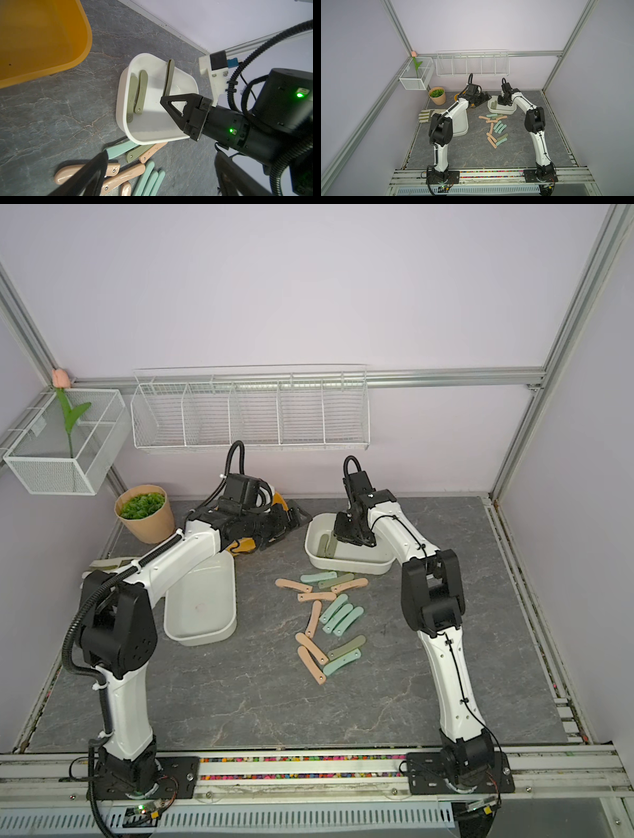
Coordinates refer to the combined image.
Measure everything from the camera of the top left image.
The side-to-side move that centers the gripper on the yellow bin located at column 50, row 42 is 16.5 centimeters left.
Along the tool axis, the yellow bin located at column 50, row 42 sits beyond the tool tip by 12.4 centimeters.
